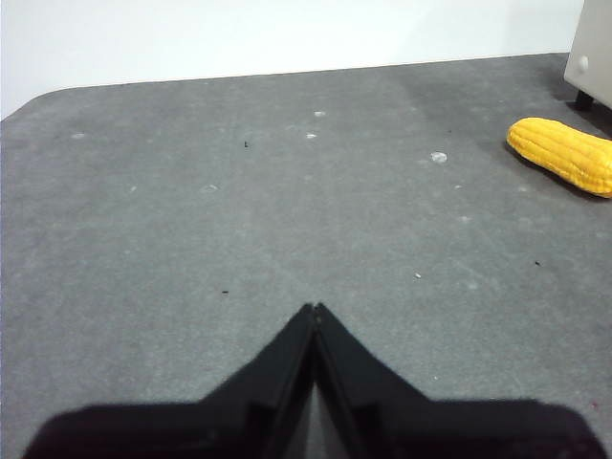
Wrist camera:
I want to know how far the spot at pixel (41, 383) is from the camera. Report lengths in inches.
9.5 in.

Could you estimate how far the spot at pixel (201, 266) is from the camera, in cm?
31.9 cm.

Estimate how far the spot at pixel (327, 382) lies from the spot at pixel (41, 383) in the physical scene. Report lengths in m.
0.217 m.

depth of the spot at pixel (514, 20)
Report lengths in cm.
70.8 cm.

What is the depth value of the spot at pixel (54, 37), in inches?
26.1 in.

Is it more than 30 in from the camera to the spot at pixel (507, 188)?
No.

